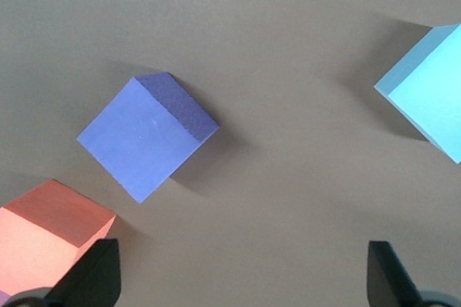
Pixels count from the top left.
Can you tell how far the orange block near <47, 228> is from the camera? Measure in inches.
11.4 in

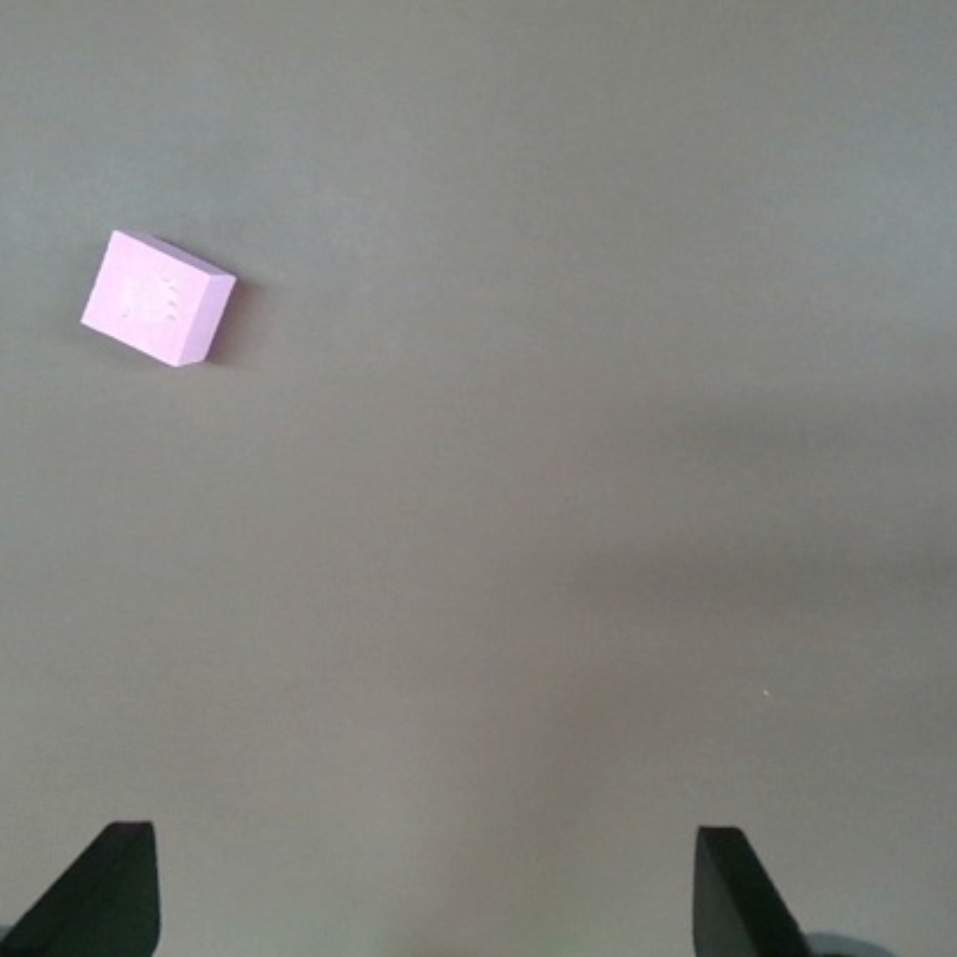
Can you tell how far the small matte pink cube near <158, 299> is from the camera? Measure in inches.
21.3 in

